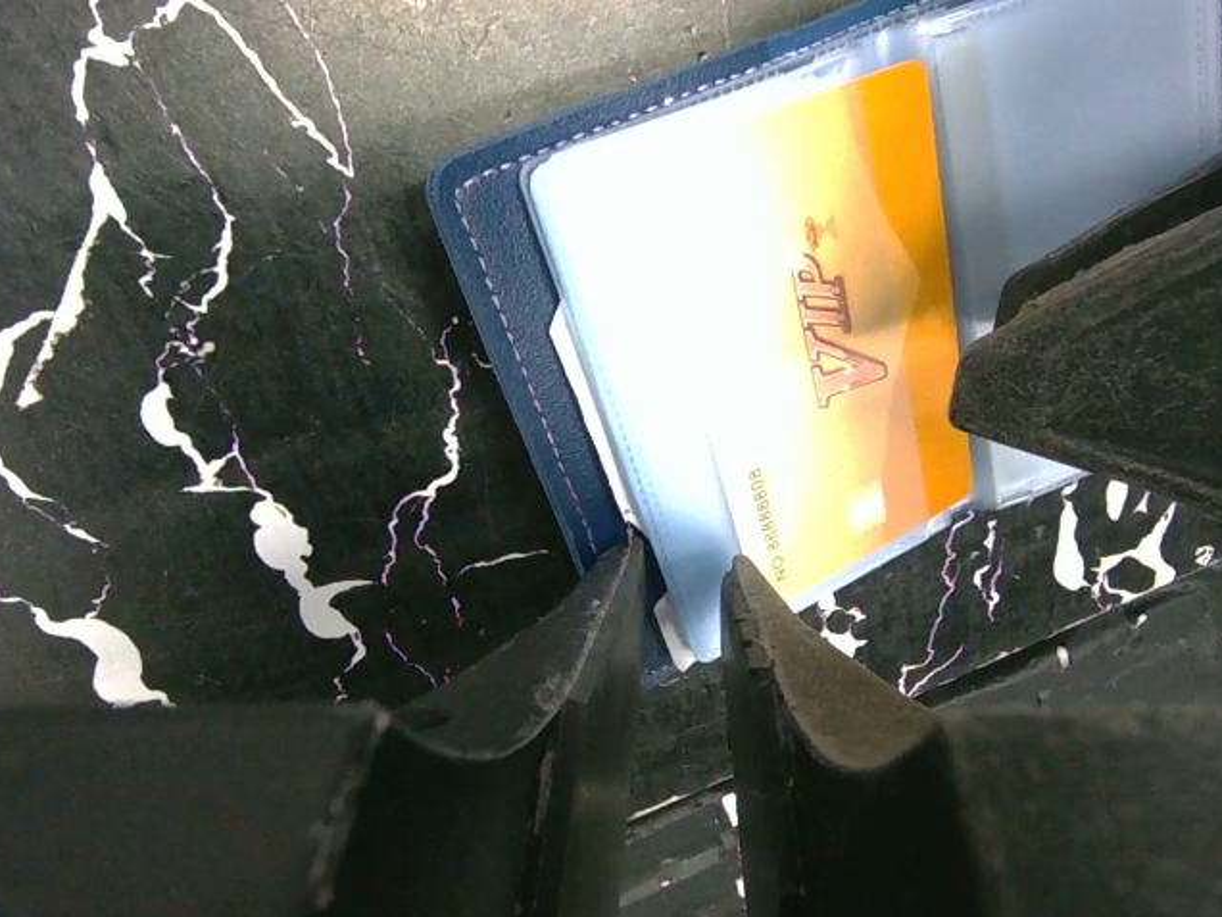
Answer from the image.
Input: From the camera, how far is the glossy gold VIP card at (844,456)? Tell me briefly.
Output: 156 mm from the camera.
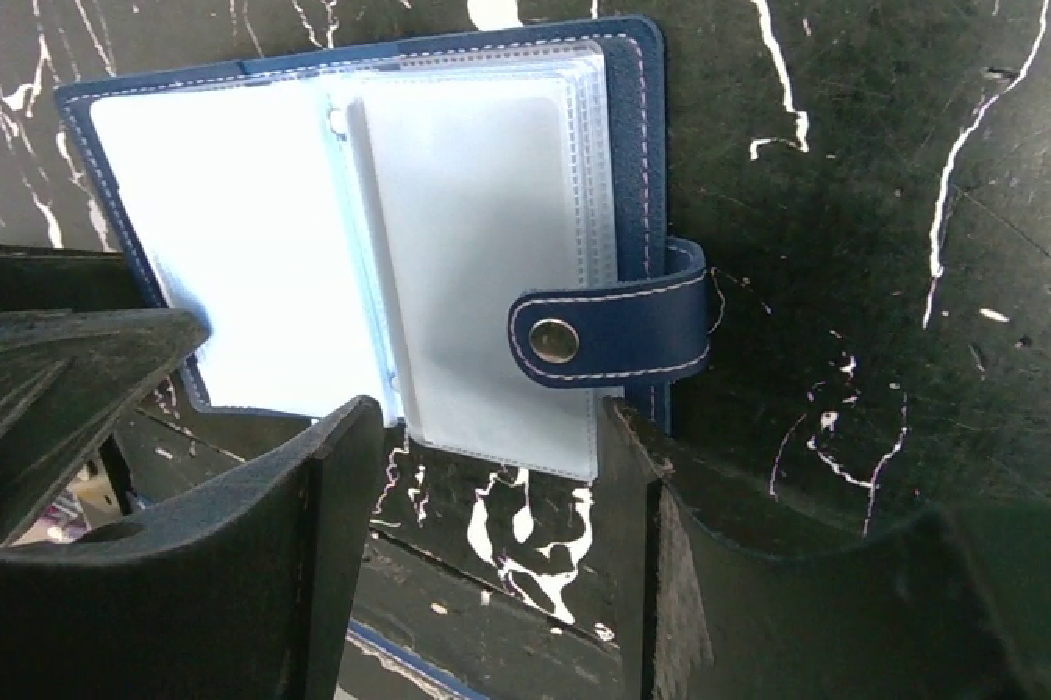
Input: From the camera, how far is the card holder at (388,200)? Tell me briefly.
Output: 153 mm from the camera.
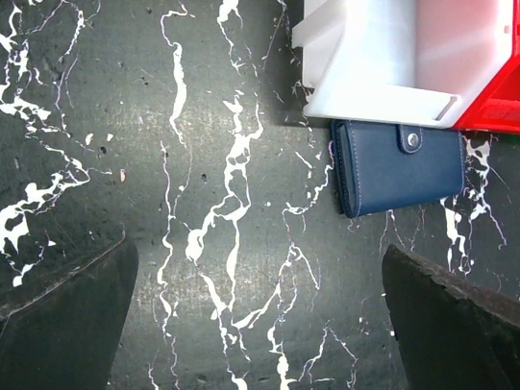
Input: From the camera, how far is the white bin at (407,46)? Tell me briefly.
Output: 326 mm from the camera.
